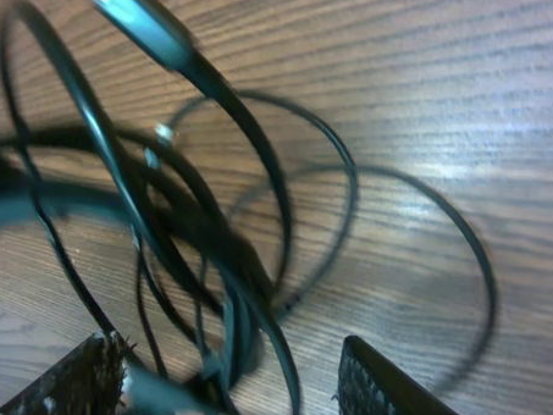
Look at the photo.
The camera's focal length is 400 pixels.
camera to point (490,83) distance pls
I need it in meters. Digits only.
0.192
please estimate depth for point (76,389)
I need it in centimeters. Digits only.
6.4
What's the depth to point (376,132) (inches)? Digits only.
8.4
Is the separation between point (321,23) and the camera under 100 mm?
No.
